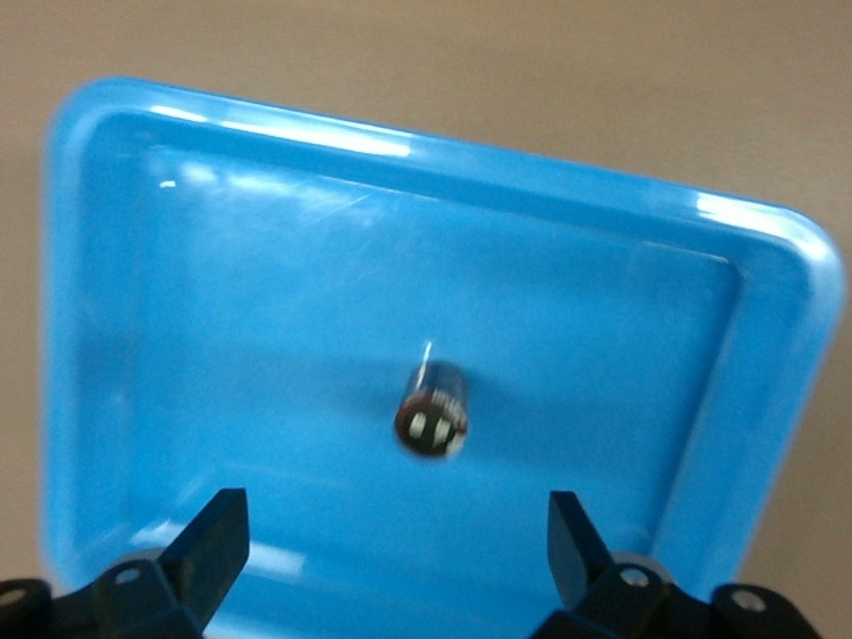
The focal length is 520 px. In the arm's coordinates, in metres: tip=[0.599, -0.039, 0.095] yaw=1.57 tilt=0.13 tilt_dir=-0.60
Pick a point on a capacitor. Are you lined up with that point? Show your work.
Capacitor: at (433, 410)
Where the gripper would land: (411, 462)
Gap right in the image ≈ 0.009 m
Gap up in the image ≈ 0.022 m
Image right, in the arm's axes = (cos(yaw), sin(yaw)) = (cos(1.57), sin(1.57)) = (0.001, 1.000)
Image up, in the arm's axes = (-sin(yaw), cos(yaw)) = (-1.000, 0.001)
Move = gap right × image right + gap up × image up = 0.009 × (0.001, 1.000) + 0.022 × (-1.000, 0.001) = (-0.022, 0.009) m
Target = tip + move = (0.599, -0.039) + (-0.022, 0.009) = (0.577, -0.030) m
Length of the move = √((-0.022)² + 0.009²) = 0.024 m
Lined up (within 0.02 m)? 0.024 ≥ 0.02, so no
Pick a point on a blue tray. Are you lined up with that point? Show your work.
Blue tray: at (120, 333)
Where the gripper would land: (411, 462)
Gap right in the image ≈ -0.149 m
Gap up in the image ≈ 0.042 m
Image right, in the arm's axes = (cos(yaw), sin(yaw)) = (cos(1.57), sin(1.57)) = (0.001, 1.000)
Image up, in the arm's axes = (-sin(yaw), cos(yaw)) = (-1.000, 0.001)
Move = gap right × image right + gap up × image up = -0.149 × (0.001, 1.000) + 0.042 × (-1.000, 0.001) = (-0.042, -0.149) m
Target = tip + move = (0.599, -0.039) + (-0.042, -0.149) = (0.557, -0.188) m
Length of the move = √((-0.042)² + (-0.149)²) = 0.155 m
Lined up (within 0.02 m)? 0.155 ≥ 0.02, so no
